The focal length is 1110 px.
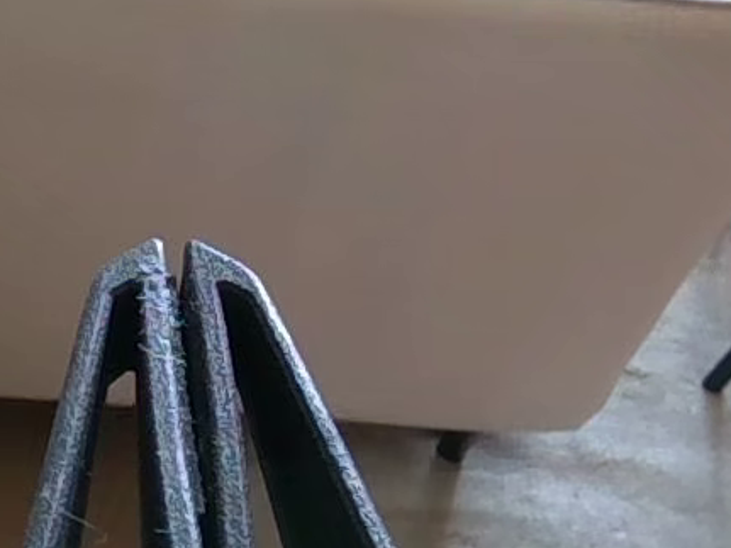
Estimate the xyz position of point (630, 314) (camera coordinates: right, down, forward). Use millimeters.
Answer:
(239, 42, 1153)

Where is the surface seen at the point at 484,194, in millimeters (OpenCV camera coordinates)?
(92, -66, 1004)

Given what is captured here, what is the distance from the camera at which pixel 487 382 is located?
1201 mm

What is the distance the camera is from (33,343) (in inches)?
41.78

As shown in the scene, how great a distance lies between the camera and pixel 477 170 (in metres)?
0.984

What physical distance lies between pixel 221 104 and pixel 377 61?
12.3 cm

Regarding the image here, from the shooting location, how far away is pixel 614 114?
0.965m

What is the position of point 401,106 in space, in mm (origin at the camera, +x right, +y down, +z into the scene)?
(21, -131, 922)

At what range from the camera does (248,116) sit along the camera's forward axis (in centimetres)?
90.1

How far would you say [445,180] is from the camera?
987 mm

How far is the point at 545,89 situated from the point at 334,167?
0.171m

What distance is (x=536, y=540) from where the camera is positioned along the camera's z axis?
1.357 m

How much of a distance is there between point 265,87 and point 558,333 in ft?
1.410

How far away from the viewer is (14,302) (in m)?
1.017

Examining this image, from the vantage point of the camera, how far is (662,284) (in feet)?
3.696
